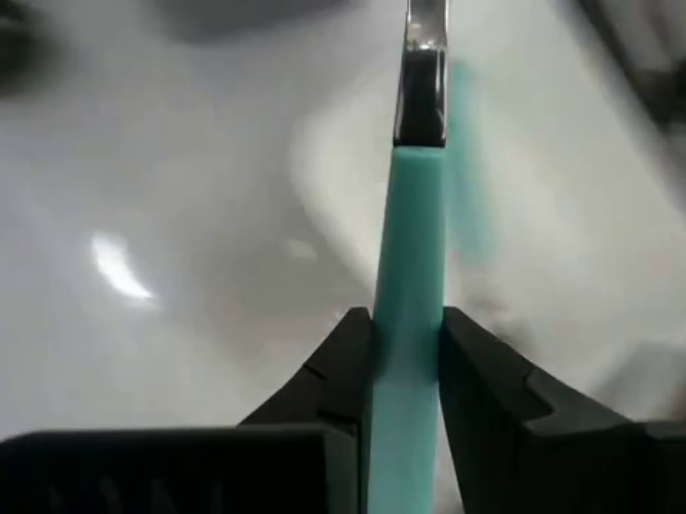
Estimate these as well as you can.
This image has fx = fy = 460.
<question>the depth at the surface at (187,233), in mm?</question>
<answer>Approximately 241mm.</answer>
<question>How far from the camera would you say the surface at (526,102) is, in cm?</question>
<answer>The surface at (526,102) sits about 28cm away.</answer>
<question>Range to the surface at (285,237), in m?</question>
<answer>Its depth is about 0.25m.</answer>
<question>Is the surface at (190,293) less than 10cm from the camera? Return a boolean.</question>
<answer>false</answer>
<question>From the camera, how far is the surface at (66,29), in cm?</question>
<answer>The surface at (66,29) sits about 23cm away.</answer>
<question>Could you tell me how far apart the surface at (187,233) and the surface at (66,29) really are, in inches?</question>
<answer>It comes to 4in.</answer>
